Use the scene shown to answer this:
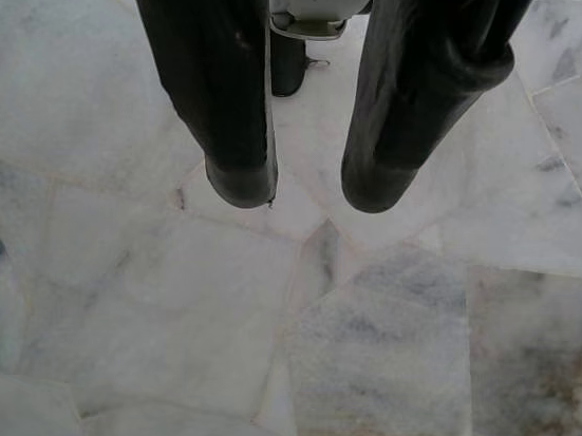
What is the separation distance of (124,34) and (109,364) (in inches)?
19.64

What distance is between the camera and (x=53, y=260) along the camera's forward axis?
637 mm

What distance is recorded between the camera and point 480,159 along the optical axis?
665 millimetres

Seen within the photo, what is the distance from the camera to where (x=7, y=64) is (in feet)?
1.941

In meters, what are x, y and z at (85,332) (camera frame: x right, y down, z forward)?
(-0.321, 0.178, 0.655)

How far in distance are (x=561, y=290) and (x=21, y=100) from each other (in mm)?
901

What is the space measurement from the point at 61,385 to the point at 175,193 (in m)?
0.359

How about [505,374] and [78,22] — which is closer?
[78,22]

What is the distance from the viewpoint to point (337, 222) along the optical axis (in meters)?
0.661

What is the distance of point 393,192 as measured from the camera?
89 millimetres

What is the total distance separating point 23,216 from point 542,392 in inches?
35.65

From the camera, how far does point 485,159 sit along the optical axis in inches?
26.20

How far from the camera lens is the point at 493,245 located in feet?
2.250

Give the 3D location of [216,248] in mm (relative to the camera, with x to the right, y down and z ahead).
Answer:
(-115, 47, 652)

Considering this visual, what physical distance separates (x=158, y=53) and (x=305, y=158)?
58.7 centimetres

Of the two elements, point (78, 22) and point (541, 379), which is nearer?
point (78, 22)

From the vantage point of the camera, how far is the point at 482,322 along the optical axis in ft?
2.301

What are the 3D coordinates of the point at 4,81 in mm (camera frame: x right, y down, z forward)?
(-398, -189, 594)

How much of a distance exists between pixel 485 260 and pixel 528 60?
1.056 feet

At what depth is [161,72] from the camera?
63 millimetres
